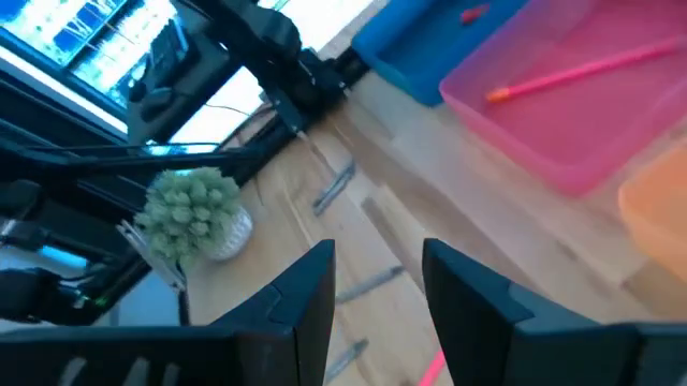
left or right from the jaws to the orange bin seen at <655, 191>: Right.
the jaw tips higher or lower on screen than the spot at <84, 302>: Higher.
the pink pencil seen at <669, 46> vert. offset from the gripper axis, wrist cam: Up 73 mm.
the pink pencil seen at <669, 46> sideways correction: Right 314 mm.
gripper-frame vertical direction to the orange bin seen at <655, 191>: Down.
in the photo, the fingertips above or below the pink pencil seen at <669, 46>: Below.
